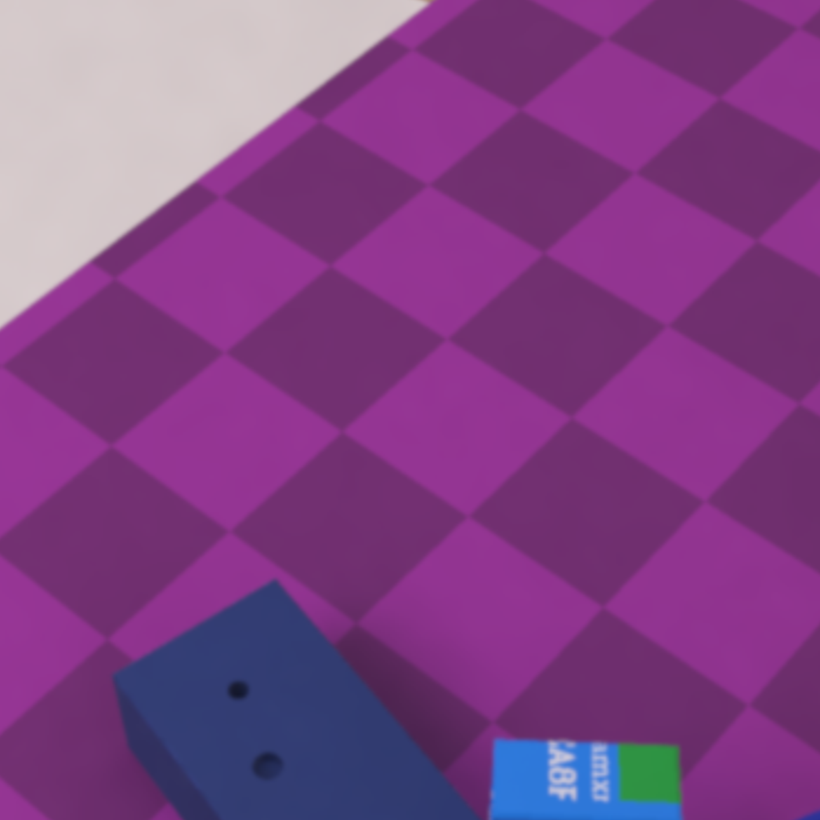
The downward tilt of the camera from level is 50°.
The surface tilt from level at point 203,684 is 0°.
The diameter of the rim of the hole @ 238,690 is 0.005 m.
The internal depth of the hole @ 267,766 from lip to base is 0.004 m.
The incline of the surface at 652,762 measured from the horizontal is 0°.
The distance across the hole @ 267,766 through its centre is 0.007 m.
